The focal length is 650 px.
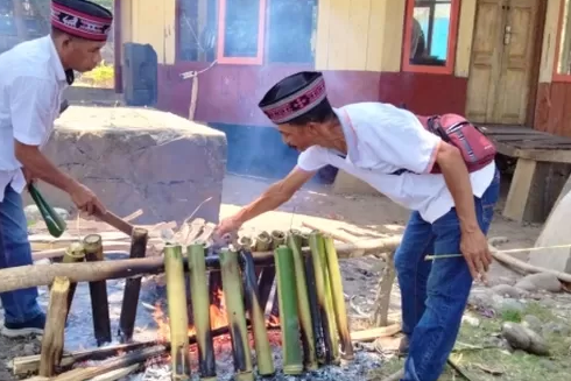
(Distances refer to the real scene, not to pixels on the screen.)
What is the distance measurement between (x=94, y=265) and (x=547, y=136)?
287 inches

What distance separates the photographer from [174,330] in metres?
3.15

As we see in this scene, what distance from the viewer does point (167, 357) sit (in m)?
3.39

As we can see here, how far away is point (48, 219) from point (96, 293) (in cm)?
54

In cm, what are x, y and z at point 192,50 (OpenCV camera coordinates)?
(-147, -221, 1029)

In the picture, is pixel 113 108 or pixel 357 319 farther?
pixel 113 108

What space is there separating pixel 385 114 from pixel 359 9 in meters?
6.20

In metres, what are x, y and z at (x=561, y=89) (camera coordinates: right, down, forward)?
(3.92, -1.44, 9.64)

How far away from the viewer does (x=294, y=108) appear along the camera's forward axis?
8.53ft

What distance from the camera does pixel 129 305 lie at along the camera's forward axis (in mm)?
3528

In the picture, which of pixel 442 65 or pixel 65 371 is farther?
pixel 442 65

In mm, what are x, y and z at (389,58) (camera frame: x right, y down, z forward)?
(1342, -1703, 8598)

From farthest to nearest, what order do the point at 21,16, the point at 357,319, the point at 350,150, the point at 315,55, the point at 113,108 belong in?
the point at 21,16 > the point at 315,55 > the point at 113,108 > the point at 357,319 > the point at 350,150

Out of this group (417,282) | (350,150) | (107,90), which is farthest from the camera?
(107,90)

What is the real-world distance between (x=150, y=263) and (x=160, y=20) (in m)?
7.88

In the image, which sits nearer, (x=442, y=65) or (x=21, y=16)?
(x=442, y=65)

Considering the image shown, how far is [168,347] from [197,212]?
2738 mm

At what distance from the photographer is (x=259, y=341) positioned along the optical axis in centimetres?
327

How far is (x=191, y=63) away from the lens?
1018cm

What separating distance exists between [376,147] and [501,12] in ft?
24.4

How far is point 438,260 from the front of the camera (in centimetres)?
295

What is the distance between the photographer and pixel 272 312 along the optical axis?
389 cm

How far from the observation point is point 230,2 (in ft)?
32.0
